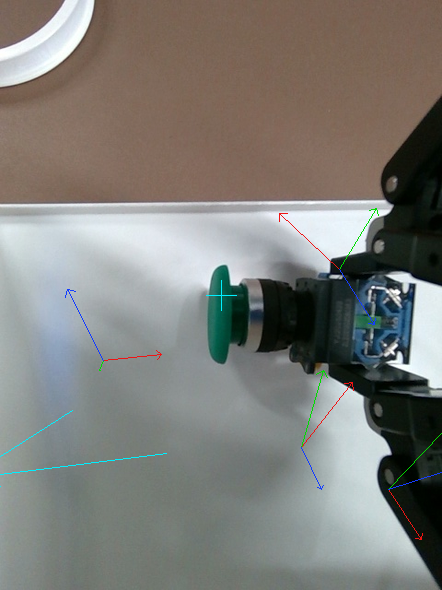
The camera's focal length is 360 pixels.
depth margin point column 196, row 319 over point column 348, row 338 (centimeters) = 4.4
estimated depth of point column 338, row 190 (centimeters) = 26.9
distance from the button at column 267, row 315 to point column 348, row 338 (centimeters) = 3.1
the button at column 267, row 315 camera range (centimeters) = 12.9
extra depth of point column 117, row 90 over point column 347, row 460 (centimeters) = 9.2
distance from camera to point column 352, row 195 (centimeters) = 27.0
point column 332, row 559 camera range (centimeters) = 16.4
